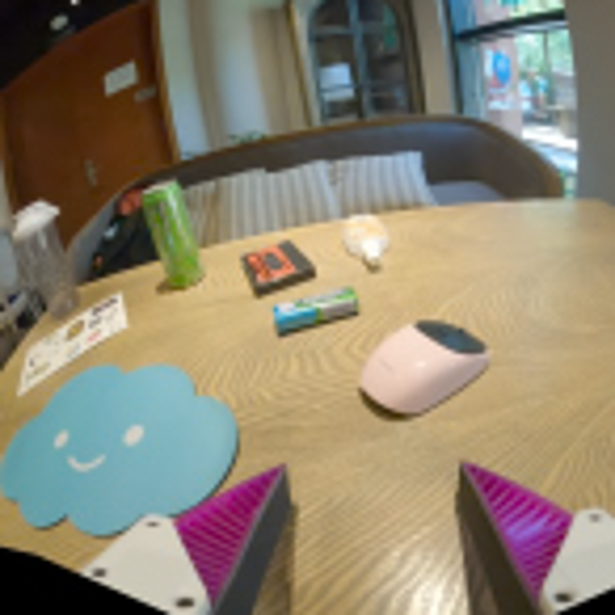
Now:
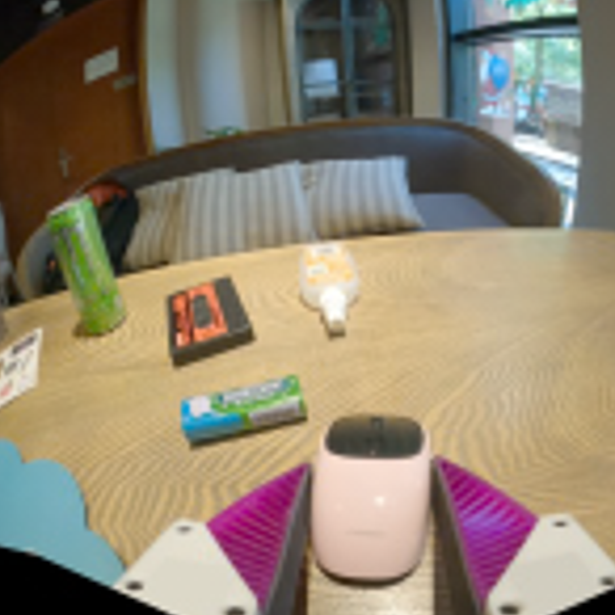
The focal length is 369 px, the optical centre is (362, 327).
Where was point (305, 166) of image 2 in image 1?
[331, 164]
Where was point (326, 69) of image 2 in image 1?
[340, 73]
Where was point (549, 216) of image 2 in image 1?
[545, 192]
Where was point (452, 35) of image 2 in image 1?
[456, 34]
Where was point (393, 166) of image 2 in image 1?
[410, 160]
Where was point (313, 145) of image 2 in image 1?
[336, 144]
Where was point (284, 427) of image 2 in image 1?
[343, 319]
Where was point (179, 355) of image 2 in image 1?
[260, 289]
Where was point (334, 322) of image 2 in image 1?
[374, 259]
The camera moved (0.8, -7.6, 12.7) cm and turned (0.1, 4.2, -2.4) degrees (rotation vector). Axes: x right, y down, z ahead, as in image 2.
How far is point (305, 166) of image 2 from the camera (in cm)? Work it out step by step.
Match in image 1: (331, 164)
Lens distortion: too large to triangulate
Depth ≈ 123.3 cm
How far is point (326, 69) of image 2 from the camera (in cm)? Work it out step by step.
Match in image 1: (340, 73)
Lens distortion: too large to triangulate
Depth ≈ 193.1 cm
